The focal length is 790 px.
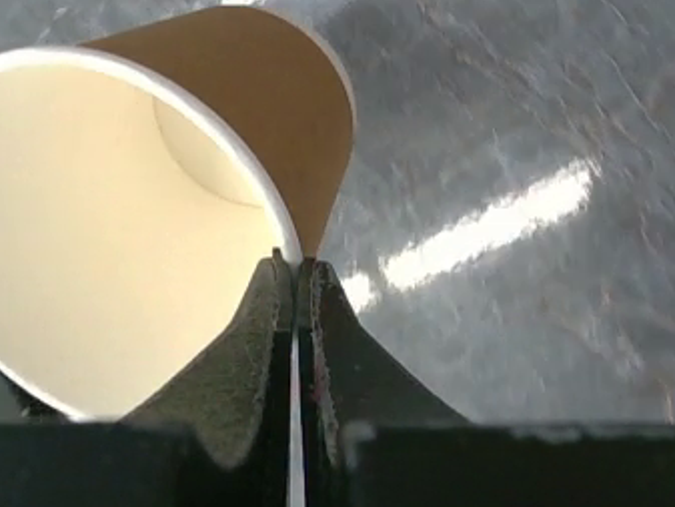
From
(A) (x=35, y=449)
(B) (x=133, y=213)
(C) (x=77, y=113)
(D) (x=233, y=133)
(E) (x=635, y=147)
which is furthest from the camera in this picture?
(E) (x=635, y=147)

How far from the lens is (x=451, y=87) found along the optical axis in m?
0.25

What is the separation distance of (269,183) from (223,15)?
0.235 feet

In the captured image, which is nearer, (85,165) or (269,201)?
(269,201)

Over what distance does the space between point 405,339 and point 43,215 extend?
147mm

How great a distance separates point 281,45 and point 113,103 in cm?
5.0

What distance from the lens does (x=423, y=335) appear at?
0.942ft

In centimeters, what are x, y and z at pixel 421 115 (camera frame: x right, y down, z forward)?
(2.8, -4.6, 25.8)

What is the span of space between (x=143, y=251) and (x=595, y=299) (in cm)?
14.4

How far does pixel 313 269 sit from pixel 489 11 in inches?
5.35

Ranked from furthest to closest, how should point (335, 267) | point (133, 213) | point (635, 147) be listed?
1. point (335, 267)
2. point (635, 147)
3. point (133, 213)

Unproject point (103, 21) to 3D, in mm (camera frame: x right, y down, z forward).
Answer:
(-91, -90, 293)

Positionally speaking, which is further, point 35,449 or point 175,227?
point 175,227

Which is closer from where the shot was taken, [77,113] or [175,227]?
[77,113]

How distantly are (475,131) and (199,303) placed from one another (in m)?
0.11

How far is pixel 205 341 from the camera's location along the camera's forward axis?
19.2 cm

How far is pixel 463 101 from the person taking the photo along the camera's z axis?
0.25 m

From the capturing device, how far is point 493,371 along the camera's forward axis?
0.923 feet

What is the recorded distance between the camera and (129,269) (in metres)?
0.20

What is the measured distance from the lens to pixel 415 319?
0.29 metres

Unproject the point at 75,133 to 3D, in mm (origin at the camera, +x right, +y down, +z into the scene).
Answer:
(-66, -30, 191)

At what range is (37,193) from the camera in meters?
0.18

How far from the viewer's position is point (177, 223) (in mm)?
221
